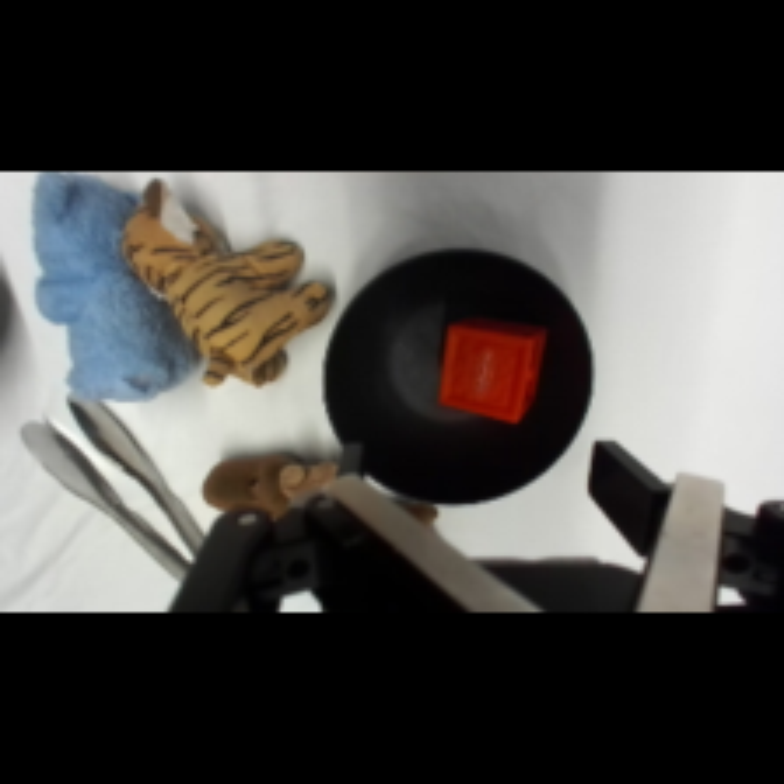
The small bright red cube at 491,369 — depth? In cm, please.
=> approx. 28.3 centimeters
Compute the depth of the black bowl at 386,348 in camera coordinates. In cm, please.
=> approx. 32.2 centimeters
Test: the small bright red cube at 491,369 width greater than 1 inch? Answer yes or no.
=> yes
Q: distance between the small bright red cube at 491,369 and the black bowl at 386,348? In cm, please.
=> approx. 8.3 centimeters
